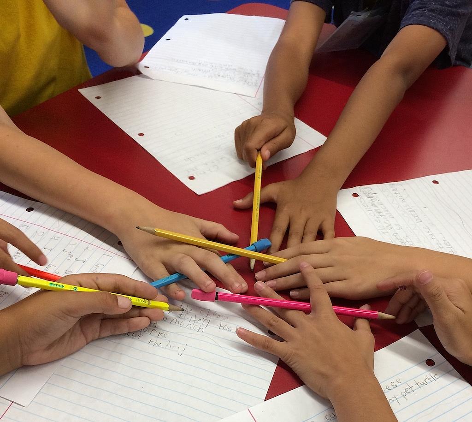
Question: Distance of the lined notebook paper near x=189, y=127 from the lens?
[1] 471 millimeters
[2] 1061 millimeters
[3] 707 millimeters
Answer: 3

Question: I'm trying to tell which is farther from the camera, point x=294, y=163 or the sharpened yellow pencil near x=79, y=288.
[1] the sharpened yellow pencil near x=79, y=288
[2] point x=294, y=163
Answer: 2

Question: When you look at this picture and think about how far things are from the camera, which would you say is nearer, point x=461, y=208 or point x=273, y=275?
[1] point x=273, y=275
[2] point x=461, y=208
Answer: 1

Question: Tell me if the pink pencil near x=283, y=304 is nearer to the camera than 1000 millimeters.
[1] Yes
[2] No
Answer: 1

Question: How much distance separates the camera from the blue pencil near x=224, y=258?
[1] 347 millimeters
[2] 552 millimeters
Answer: 2

